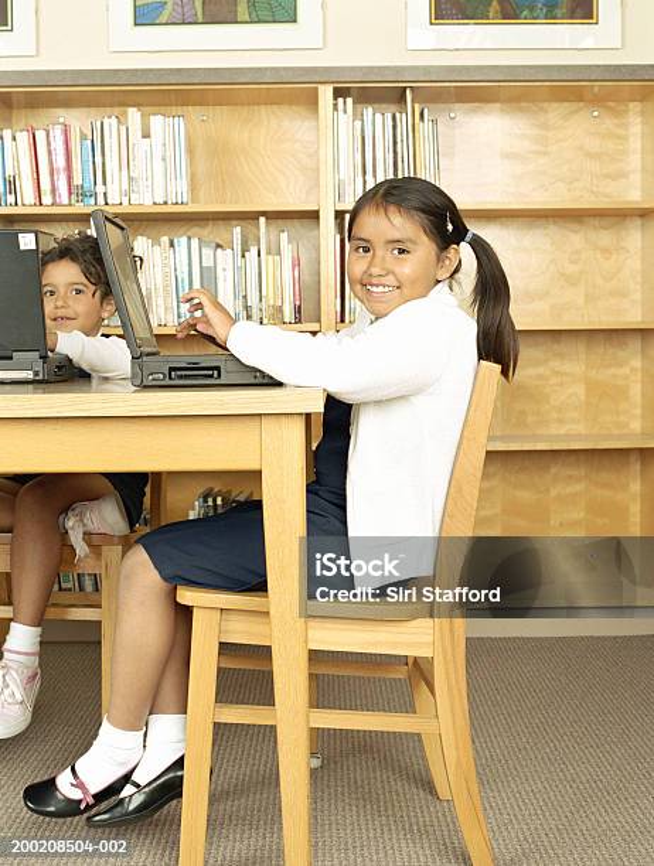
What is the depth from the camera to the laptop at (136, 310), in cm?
173.4
